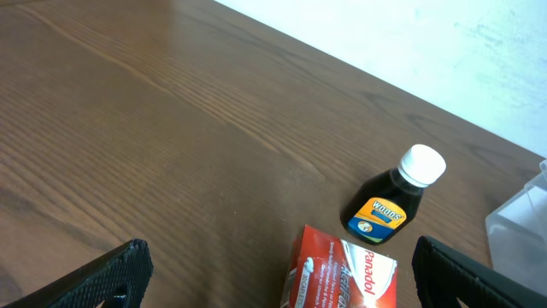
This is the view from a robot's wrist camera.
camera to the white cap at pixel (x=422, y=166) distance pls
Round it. 21cm
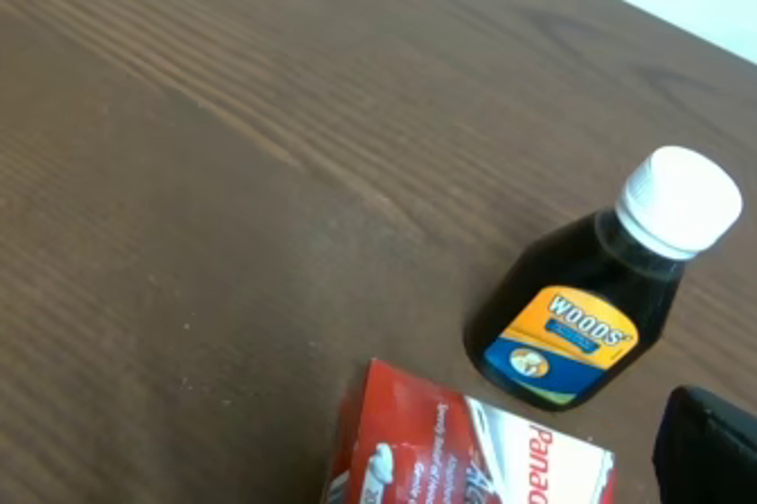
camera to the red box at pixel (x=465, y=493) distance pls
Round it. 21cm
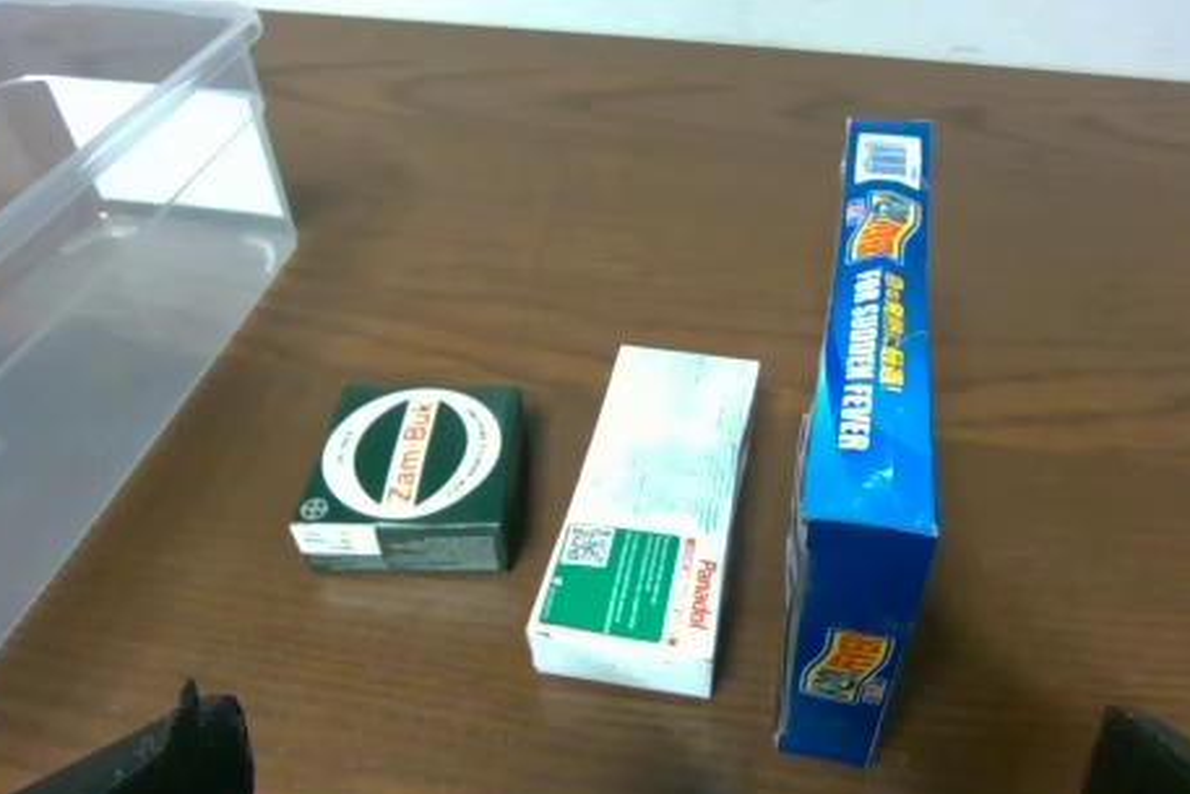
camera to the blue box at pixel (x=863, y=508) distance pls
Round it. 15cm
